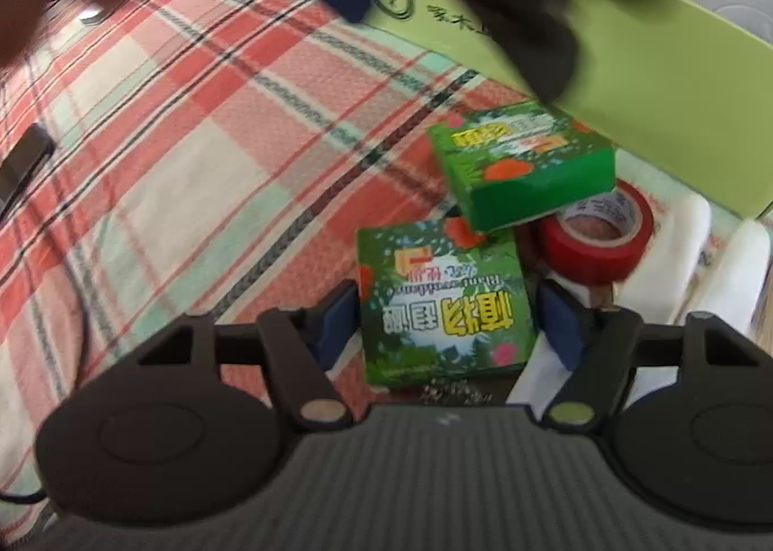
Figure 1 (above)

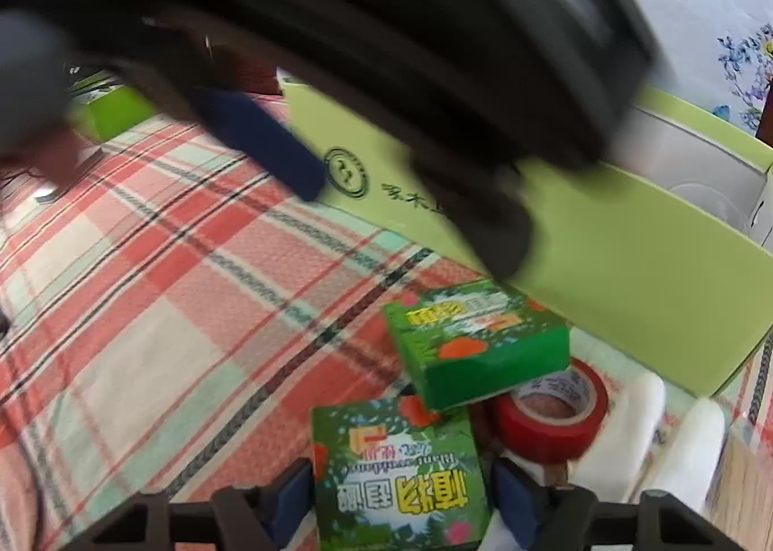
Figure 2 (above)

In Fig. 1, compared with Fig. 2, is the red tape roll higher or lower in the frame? Higher.
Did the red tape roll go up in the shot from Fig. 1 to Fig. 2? No.
